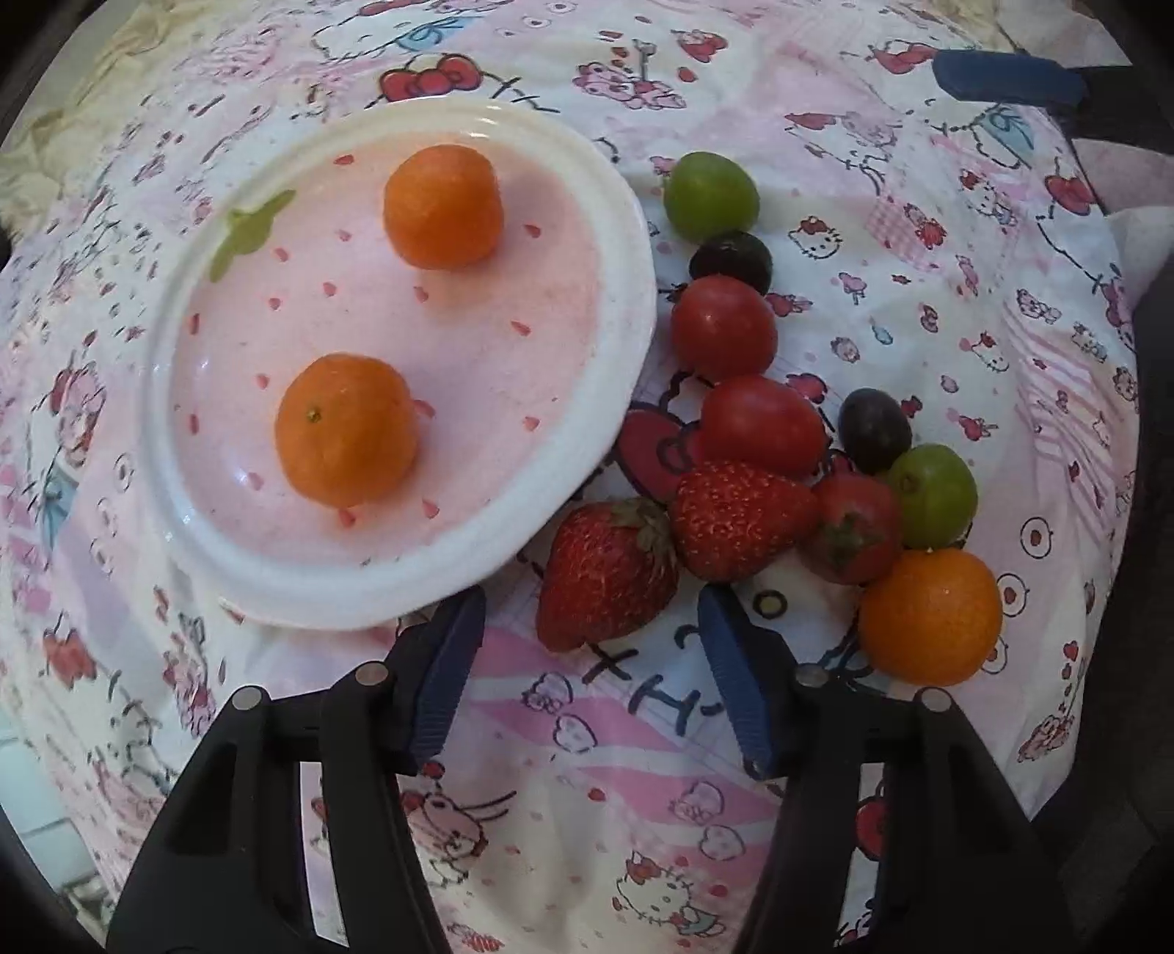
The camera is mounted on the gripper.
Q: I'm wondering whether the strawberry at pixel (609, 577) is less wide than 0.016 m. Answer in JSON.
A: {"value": false}
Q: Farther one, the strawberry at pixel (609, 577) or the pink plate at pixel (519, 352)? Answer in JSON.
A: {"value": "pink plate"}
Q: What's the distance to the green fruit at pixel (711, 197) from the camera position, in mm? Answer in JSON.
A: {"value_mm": 119}
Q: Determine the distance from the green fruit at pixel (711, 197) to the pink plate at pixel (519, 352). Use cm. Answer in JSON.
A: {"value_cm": 7.9}
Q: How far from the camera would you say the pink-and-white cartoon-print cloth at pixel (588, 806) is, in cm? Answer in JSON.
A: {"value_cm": 10.6}
